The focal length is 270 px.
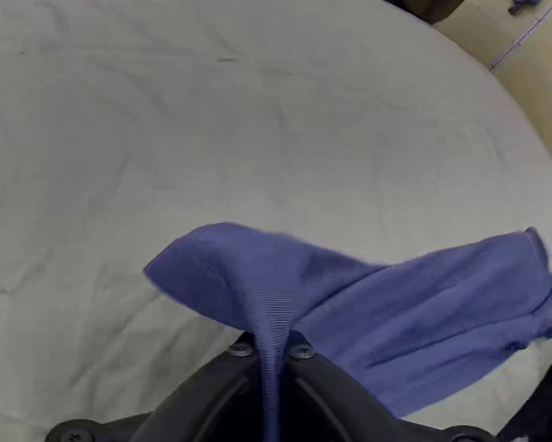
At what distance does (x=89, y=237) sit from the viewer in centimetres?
15.7

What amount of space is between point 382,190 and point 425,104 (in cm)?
25.5

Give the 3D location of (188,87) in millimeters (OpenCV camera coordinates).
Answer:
(-86, -130, 237)

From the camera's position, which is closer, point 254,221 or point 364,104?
point 254,221

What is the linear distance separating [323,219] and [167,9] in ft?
1.198

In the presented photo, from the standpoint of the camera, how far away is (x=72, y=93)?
192 mm

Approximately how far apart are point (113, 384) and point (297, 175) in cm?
21.1

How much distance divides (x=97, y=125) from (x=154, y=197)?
0.090 meters

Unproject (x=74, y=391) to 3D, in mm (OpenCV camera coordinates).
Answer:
(-124, 106, 115)

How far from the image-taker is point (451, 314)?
219 mm

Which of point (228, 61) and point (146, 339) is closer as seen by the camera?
point (146, 339)

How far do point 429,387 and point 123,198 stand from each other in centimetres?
28.7

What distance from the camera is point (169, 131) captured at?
21.0 centimetres

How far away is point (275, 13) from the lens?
1.213 feet

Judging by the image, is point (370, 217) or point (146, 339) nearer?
point (146, 339)

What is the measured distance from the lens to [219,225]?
19.0cm

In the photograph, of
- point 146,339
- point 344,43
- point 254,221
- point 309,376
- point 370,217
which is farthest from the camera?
point 344,43

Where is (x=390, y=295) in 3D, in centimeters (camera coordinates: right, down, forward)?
(9.4, 6.2, 20.7)

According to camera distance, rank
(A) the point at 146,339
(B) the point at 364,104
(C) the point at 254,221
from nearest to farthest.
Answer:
(A) the point at 146,339 < (C) the point at 254,221 < (B) the point at 364,104

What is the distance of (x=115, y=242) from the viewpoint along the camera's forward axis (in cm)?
16.2

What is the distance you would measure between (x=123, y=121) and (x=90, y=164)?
0.160ft

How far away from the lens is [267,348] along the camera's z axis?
0.092m

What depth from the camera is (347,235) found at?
0.226m
